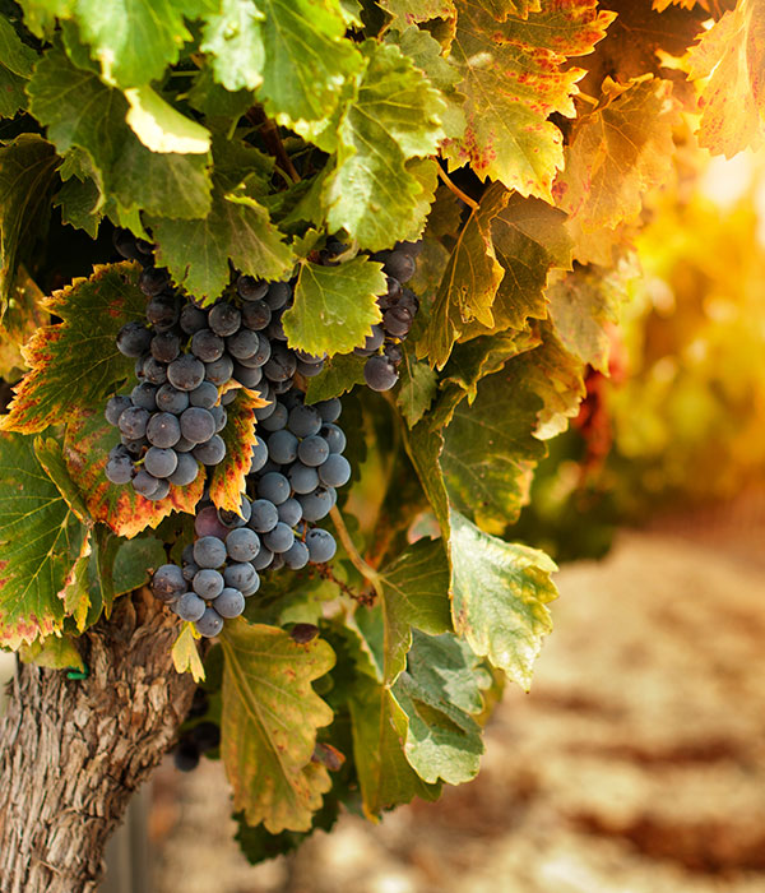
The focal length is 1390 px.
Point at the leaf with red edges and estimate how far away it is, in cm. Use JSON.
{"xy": [115, 495], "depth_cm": 55.1}
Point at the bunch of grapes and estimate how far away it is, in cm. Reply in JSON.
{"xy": [392, 318], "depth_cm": 54.7}
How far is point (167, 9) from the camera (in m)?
0.467
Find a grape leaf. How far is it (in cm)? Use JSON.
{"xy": [272, 725], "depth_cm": 64.3}
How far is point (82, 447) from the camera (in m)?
0.557
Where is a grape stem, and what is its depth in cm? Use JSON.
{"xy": [355, 551], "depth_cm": 64.1}
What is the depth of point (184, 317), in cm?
52.9
